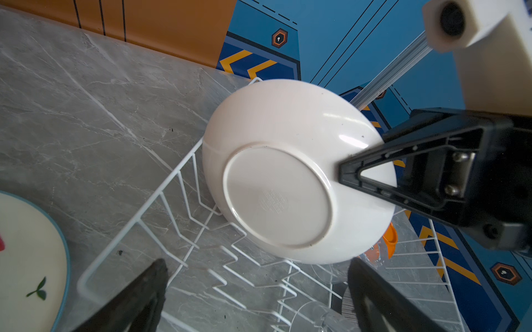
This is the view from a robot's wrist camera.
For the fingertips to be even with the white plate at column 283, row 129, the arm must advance 7.9 cm.
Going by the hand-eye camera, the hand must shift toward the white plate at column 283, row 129 up.
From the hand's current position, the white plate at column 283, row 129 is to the right.
